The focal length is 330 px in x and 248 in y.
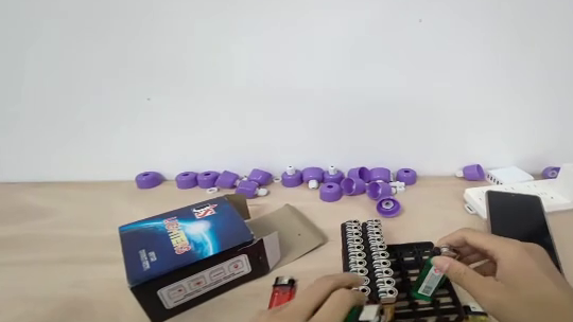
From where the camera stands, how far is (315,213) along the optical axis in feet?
1.769

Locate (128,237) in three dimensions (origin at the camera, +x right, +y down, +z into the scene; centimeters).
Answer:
(-16.8, 11.0, 44.4)

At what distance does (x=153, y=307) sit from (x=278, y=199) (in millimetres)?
245

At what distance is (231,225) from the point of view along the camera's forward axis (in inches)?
16.80

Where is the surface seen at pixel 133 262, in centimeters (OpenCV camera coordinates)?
(-14.4, 13.1, 39.8)

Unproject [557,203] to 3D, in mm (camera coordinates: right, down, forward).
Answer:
(421, 92, 448)

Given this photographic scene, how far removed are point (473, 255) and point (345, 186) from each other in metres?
0.301

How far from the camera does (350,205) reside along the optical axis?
550 millimetres

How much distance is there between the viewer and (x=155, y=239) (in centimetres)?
42.7

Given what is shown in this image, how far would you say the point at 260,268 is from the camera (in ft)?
1.425

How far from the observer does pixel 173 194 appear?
65.6cm

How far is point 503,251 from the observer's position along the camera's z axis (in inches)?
9.32

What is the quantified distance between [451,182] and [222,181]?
0.417 m

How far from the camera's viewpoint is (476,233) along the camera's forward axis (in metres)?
0.265

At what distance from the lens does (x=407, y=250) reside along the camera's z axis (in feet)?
1.413
